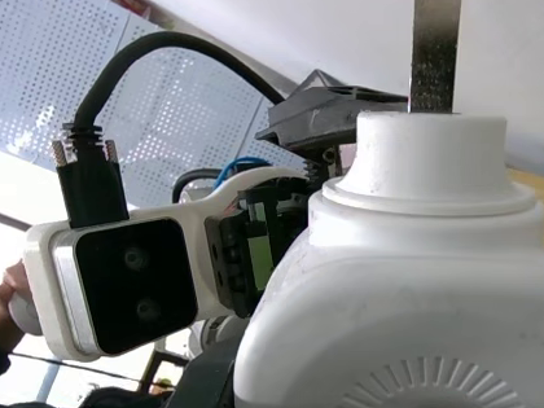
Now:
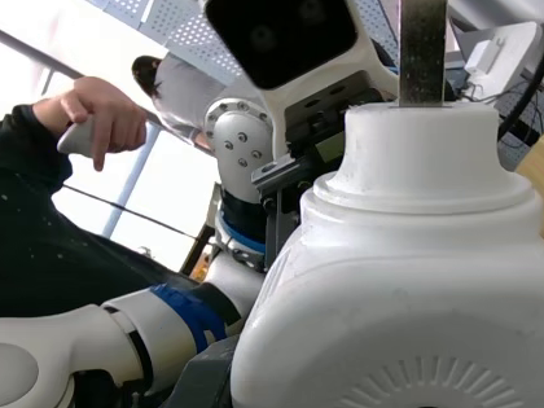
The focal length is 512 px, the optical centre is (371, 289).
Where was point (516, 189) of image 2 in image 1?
on the gripper
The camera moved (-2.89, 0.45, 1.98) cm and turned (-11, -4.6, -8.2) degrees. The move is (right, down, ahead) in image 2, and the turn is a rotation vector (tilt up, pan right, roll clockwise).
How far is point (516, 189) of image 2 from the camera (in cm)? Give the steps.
Same point in image 1: it moves with the camera, so can't triangulate
Estimated depth ≈ 7.2 cm
